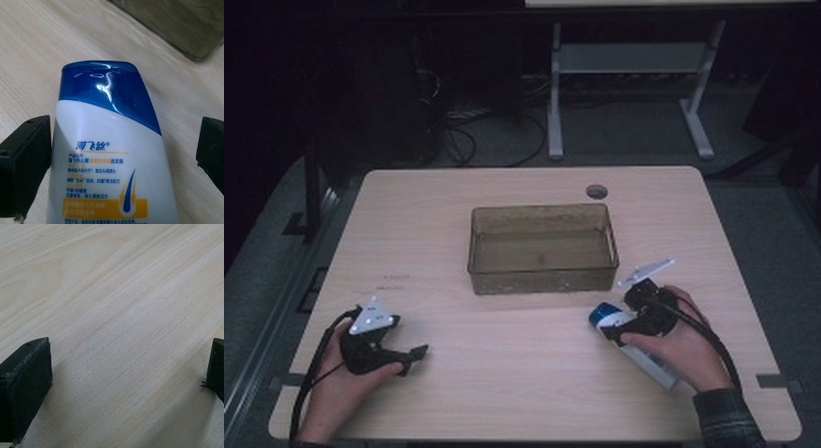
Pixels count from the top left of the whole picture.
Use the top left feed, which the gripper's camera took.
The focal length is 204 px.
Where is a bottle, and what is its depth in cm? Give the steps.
Location: (112, 154)
Edge pixels: (53, 142), (163, 142)
Size in the image = 163 − 53 = 110 px
True size ≈ 5.0 cm
Distance = focal length × true size / size in the image = 204 × 5.0 / 110 = 9.3 cm
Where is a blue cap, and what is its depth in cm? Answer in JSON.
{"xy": [104, 86], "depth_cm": 9.5}
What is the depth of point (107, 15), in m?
0.147
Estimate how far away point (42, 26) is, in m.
0.148
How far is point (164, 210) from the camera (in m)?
0.086
